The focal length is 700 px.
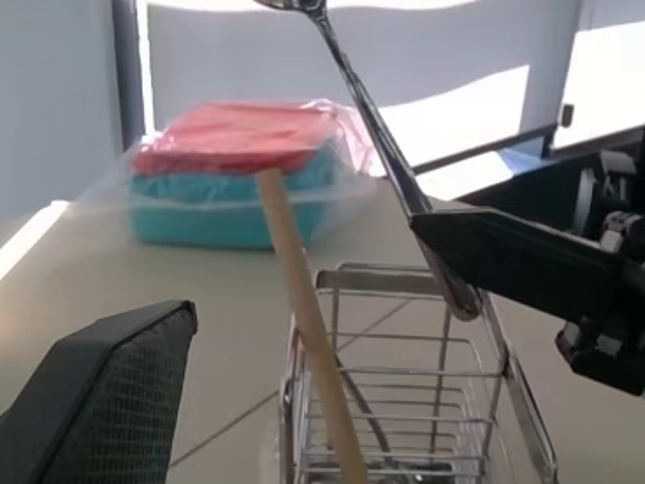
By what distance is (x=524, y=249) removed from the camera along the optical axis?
0.791 feet

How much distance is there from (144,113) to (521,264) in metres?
0.89

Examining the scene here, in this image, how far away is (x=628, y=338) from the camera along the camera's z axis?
23.2cm

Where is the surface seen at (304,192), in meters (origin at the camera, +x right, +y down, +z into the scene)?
(-0.015, -0.042, 0.622)

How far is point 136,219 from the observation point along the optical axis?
0.65 meters

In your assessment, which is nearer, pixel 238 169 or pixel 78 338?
pixel 78 338

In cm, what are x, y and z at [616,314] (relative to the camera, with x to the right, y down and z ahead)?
(10.0, 2.5, 23.3)

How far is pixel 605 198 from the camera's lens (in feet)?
4.33

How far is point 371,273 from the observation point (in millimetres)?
322

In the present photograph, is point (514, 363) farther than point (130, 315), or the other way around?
point (514, 363)

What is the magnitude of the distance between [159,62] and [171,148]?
426mm

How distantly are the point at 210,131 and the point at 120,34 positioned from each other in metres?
0.34

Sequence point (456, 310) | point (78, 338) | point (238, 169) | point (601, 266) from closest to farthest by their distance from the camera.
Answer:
point (78, 338), point (601, 266), point (456, 310), point (238, 169)

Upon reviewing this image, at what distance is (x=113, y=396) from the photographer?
0.07 m

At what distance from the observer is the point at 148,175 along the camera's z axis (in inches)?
25.95

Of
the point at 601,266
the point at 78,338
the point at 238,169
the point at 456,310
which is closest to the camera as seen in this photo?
the point at 78,338

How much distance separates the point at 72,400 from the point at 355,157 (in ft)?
2.09

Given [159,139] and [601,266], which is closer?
[601,266]

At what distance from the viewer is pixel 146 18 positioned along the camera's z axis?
1.01 meters

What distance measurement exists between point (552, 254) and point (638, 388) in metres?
0.06

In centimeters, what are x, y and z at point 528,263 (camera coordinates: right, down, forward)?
(7.2, 0.8, 24.2)

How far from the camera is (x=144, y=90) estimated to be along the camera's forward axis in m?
1.04

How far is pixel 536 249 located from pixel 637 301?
0.124ft
